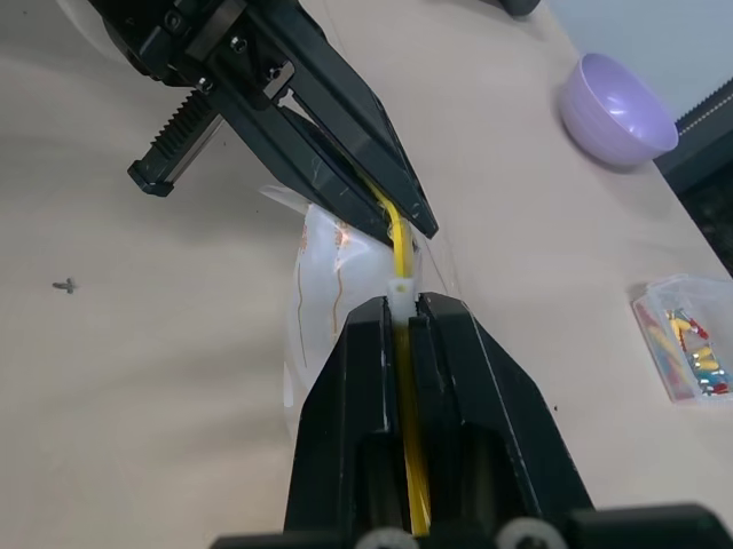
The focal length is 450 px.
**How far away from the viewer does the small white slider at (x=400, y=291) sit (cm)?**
9.3 centimetres

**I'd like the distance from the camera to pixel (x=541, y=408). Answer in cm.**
6.4 centimetres

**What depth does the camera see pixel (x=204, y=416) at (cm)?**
19.6 centimetres

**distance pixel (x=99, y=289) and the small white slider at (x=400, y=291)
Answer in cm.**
16.4 centimetres

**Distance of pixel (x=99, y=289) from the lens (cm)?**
20.0 centimetres

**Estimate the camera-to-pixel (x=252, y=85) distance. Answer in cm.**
12.0 centimetres

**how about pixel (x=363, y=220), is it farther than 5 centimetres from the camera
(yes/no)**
yes

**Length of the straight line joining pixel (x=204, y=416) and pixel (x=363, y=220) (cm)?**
12.9 centimetres

